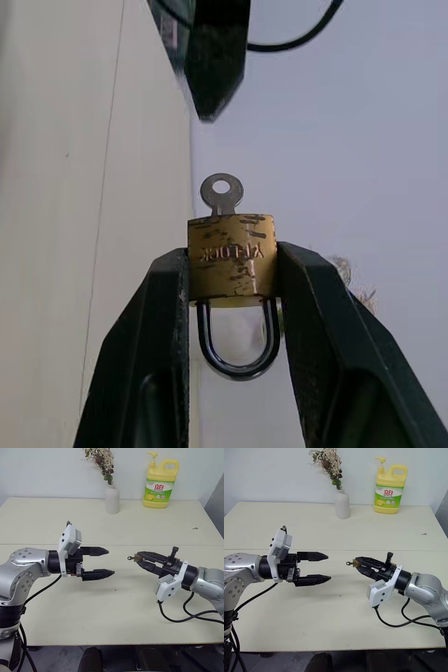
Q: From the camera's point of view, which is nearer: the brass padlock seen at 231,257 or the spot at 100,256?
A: the brass padlock seen at 231,257
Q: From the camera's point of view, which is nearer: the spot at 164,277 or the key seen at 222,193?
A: the spot at 164,277
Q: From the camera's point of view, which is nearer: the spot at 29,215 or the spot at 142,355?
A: the spot at 142,355
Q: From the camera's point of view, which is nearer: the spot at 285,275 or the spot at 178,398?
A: the spot at 178,398
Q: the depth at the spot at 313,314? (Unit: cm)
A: about 7.1 centimeters
